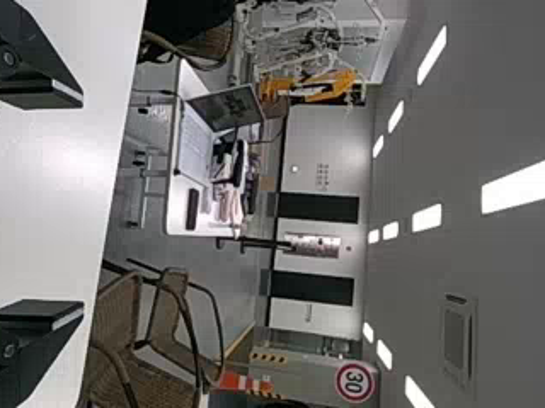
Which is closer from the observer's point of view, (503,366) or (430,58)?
(503,366)

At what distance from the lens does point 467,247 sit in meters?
3.86

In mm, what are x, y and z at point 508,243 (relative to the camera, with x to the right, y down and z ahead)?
(1877, 320, 3083)

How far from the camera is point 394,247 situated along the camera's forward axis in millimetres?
6930

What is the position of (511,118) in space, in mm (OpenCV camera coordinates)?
(1989, -721, 3215)

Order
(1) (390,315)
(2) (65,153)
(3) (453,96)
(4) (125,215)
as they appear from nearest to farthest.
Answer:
(2) (65,153)
(4) (125,215)
(3) (453,96)
(1) (390,315)

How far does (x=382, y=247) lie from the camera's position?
8.07 metres

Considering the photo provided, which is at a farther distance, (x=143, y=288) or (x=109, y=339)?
(x=143, y=288)

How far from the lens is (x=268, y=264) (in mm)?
9780

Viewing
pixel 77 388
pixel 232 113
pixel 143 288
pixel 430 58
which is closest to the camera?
pixel 77 388

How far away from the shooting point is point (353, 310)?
389.27 inches

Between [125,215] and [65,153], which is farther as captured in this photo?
[125,215]

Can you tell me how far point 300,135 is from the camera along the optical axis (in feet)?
33.88

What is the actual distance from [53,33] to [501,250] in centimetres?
352.2

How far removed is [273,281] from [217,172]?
29.384 ft

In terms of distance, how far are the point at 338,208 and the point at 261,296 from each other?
312.4cm

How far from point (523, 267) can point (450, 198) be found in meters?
1.70

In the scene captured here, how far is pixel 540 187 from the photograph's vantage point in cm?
266.2

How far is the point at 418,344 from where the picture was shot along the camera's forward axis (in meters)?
5.14

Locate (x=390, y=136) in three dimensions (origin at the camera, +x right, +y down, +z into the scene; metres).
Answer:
(2.485, -1.430, 8.021)

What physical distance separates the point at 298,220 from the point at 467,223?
21.223 feet

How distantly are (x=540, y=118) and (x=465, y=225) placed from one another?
1.40 meters

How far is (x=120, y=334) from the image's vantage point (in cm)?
147.1
